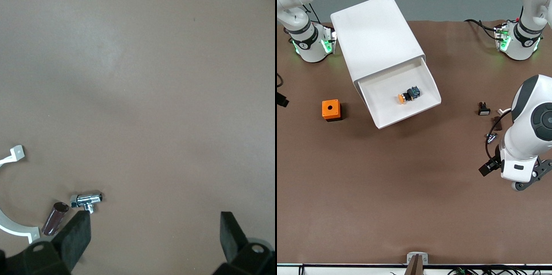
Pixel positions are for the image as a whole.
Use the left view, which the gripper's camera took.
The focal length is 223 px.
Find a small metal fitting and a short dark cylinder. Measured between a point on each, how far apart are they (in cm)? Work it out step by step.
Small metal fitting: pixel (87, 200), depth ≈ 42.7 cm
Short dark cylinder: pixel (54, 217), depth ≈ 42.8 cm
Offset across the image ≈ 7.3 cm
Depth offset = 42.8 - 42.7 = 0.1 cm
Total distance = √(offset across the image² + depth offset²) = √(7.3² + 0.1²) = 7.3 cm
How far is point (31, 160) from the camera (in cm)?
43.7
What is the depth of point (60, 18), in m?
0.391
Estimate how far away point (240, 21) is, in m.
0.382
